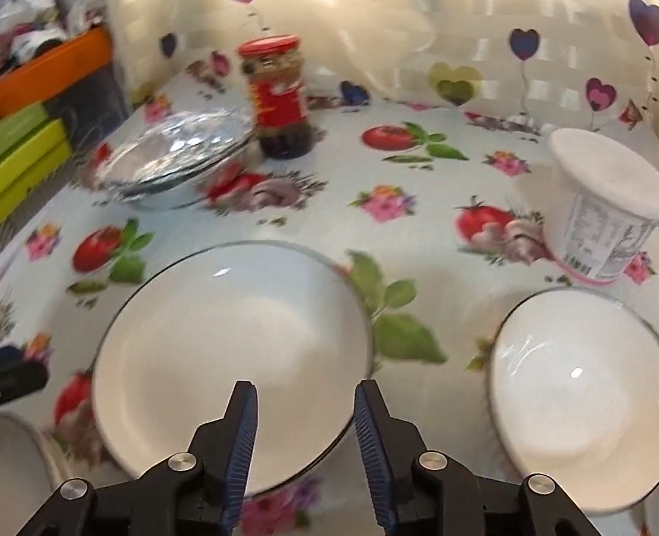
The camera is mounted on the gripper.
> Which sits in front relative to the camera, the surface at (474, 225) or the white lidded tub at (608, 202)?
The white lidded tub at (608, 202), I think.
> If you stretched a string from the white lidded tub at (608, 202) straight to the surface at (474, 225), how long would it be in inches?
Around 5 in, point to point.
> What's the distance to the surface at (37, 406) from the camera position in inches?
Close to 8 in.
> Relative to the surface at (157, 455), how far back does the surface at (245, 263) sit in inches?
Around 3 in, I think.
> i need the depth for the surface at (574, 214)
Measure in inches.
Close to 9 in.
> How far does the camera sit from the surface at (143, 15) in inches?
Roughly 15 in.
